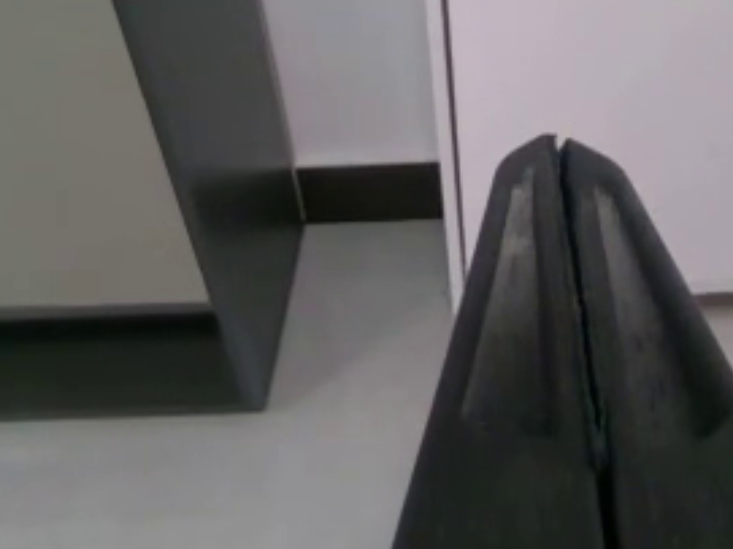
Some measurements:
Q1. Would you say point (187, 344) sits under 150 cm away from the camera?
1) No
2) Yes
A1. 2) Yes

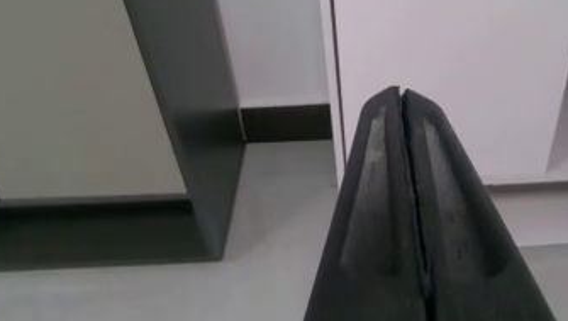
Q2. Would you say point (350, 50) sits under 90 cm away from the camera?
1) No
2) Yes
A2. 2) Yes

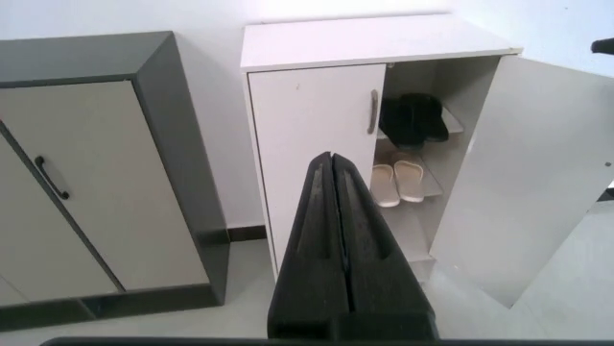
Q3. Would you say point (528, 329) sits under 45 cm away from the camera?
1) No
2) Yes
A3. 1) No

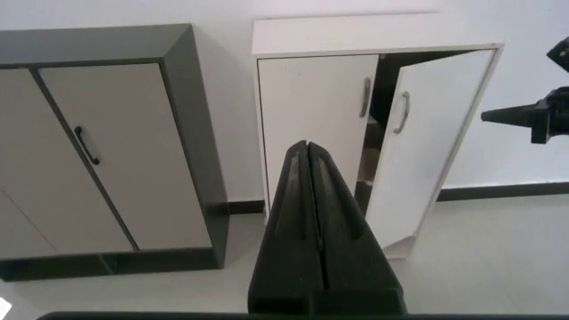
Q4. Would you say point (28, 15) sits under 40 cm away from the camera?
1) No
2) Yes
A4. 1) No

